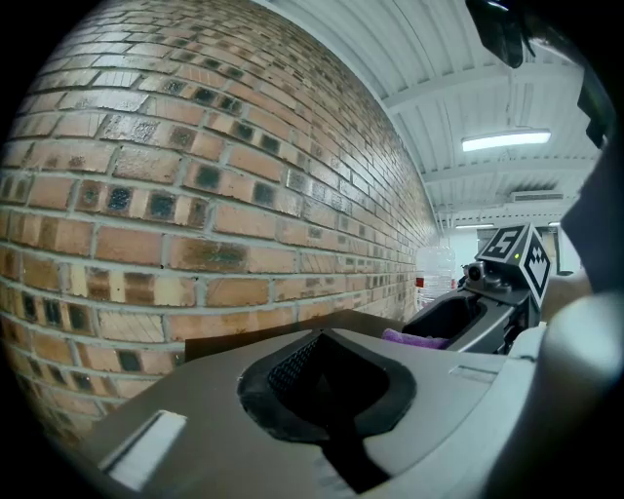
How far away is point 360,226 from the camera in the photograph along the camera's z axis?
50.2 centimetres

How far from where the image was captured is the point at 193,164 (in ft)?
0.584

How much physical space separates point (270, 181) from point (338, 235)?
0.234 m

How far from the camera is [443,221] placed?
355.2 centimetres

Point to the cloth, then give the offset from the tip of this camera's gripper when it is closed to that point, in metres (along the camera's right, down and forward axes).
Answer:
(414, 340), offset (0.092, 0.040, 0.010)

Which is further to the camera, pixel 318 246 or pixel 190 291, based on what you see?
pixel 318 246

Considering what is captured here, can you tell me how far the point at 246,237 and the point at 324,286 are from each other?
227 mm

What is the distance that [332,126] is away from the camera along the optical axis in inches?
16.59

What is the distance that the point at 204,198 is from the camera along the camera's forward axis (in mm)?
196

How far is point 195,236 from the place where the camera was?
0.619ft

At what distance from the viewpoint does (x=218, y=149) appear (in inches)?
8.01

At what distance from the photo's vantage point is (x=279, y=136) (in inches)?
11.27

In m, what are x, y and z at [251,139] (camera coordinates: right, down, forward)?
(-0.134, -0.225, 0.243)

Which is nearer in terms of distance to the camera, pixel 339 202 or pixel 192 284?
pixel 192 284

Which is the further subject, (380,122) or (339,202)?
(380,122)

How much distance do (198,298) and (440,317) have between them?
0.362 metres

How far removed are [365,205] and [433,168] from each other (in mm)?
2806

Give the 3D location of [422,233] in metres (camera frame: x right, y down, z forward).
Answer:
(1.216, -0.193, 1.474)
